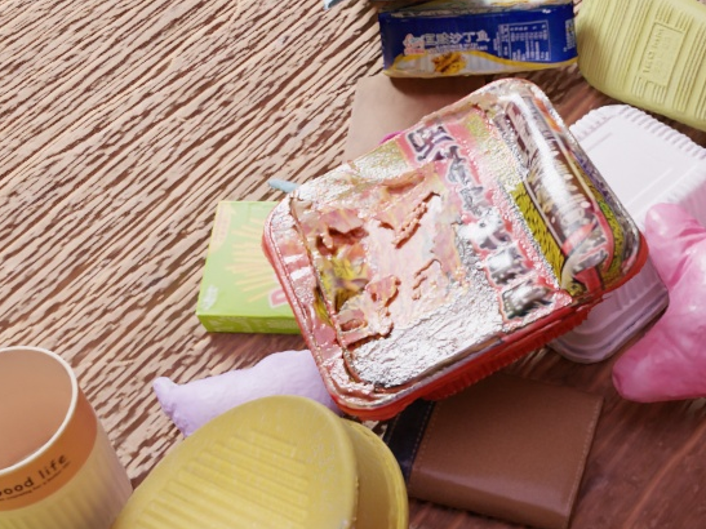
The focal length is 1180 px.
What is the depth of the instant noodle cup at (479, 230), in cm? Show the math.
Edge pixels: (303, 339), (601, 174)
Actual size ≈ 19.2 cm
Size in pixels = sqrt((601 - 303)^2 + (339 - 174)^2) = 341 px
Distance = focal length * actual size / size in pixels = 1180 * 19.2 / 341 = 66.4 cm
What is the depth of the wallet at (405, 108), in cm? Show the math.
Edge pixels: (343, 160), (484, 79)
Actual size ≈ 11.8 cm
Size in pixels = sqrt((484 - 343)^2 + (160 - 79)^2) = 163 px
Distance = focal length * actual size / size in pixels = 1180 * 11.8 / 163 = 85.4 cm
